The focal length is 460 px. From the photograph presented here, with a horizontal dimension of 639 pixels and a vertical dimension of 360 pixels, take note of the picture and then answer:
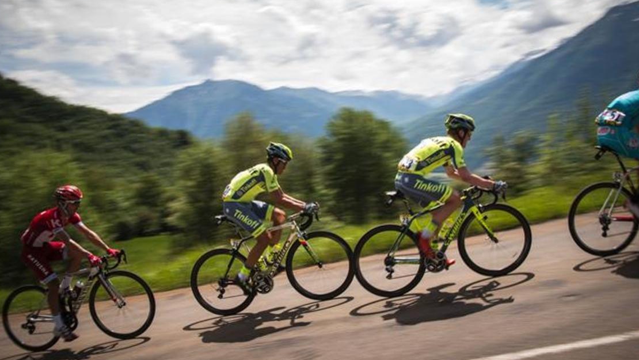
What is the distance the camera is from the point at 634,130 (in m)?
6.51

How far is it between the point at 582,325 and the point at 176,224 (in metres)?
46.3

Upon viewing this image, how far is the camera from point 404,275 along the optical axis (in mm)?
6598

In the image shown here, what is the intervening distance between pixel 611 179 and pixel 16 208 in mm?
27279

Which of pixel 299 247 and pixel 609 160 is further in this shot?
pixel 609 160

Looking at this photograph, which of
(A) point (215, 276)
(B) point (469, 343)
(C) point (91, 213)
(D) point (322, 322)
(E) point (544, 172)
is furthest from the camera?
(C) point (91, 213)

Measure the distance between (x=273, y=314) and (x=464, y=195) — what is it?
10.8ft

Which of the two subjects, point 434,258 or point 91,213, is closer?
point 434,258

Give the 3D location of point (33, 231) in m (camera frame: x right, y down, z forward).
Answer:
(-4.22, 0.76, 6.74)

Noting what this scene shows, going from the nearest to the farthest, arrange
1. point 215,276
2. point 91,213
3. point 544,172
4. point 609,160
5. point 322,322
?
point 322,322
point 215,276
point 609,160
point 544,172
point 91,213

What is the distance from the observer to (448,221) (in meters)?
6.54

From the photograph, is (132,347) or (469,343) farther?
(132,347)

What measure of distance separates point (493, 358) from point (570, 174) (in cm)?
1198

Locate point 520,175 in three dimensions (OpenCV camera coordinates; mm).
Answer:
(14905, -299, 33719)

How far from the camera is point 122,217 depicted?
73.1 metres

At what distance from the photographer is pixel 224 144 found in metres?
48.9

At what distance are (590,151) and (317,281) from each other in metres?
12.0

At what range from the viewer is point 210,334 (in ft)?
21.1

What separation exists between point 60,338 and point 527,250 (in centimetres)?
739

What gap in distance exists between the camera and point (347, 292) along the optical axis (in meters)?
7.05

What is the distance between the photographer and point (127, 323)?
692 cm

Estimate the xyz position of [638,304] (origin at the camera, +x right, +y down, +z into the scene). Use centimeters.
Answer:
(340, 133, 483)

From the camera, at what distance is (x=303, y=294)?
6998 millimetres
